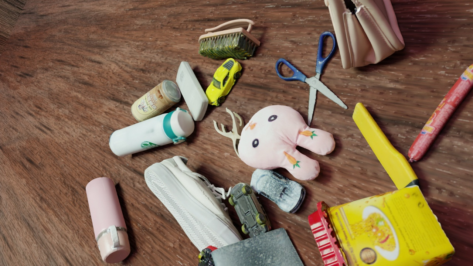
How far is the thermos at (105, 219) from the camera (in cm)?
75.0
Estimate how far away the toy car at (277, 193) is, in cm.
53.9
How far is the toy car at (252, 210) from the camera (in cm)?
54.2
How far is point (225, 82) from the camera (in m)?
0.680
